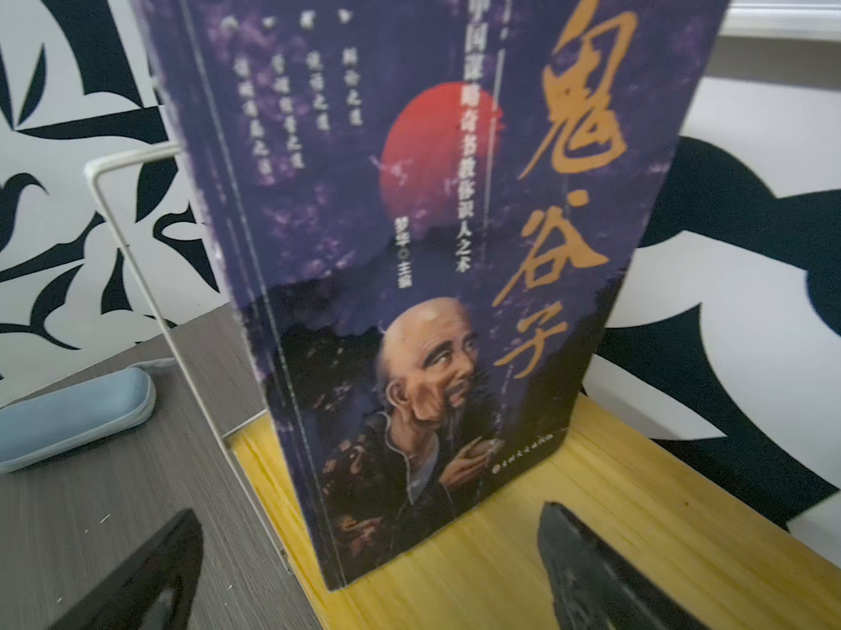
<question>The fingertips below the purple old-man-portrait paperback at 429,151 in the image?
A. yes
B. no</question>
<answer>A</answer>
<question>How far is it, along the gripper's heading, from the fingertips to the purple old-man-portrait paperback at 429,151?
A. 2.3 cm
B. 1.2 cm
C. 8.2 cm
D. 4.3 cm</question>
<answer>D</answer>
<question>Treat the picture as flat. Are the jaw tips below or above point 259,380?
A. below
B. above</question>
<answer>A</answer>
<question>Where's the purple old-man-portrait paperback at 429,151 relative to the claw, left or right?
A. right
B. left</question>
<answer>A</answer>
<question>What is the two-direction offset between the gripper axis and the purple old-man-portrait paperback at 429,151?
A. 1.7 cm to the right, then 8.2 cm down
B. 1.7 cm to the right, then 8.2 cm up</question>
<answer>B</answer>
